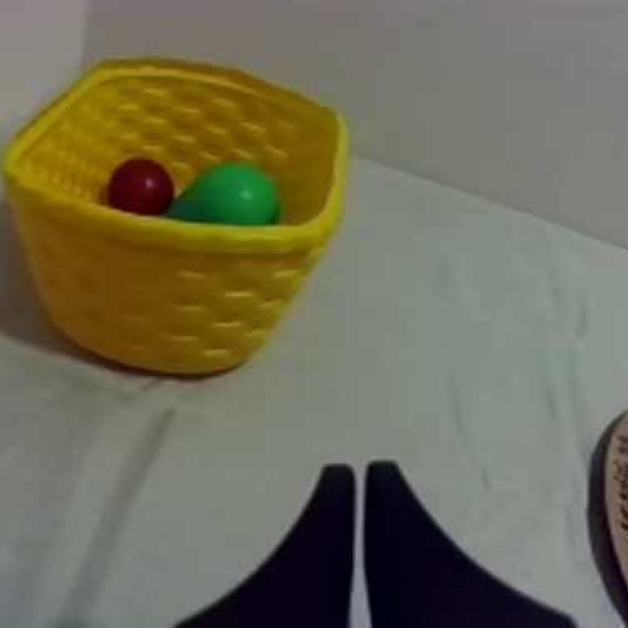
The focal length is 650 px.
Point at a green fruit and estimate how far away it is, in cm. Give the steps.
Location: (231, 197)
Endpoints: (181, 193), (276, 193)
Size in the image = 276 - 181 = 95 px
Physical size ≈ 6.6 cm
Depth = focal length × physical size / size in the image = 650 × 6.6 / 95 = 45.2 cm
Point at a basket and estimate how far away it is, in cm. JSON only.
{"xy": [167, 291], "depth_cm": 31.4}
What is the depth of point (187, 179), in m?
0.483
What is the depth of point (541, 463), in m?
0.378
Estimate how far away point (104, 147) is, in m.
0.444
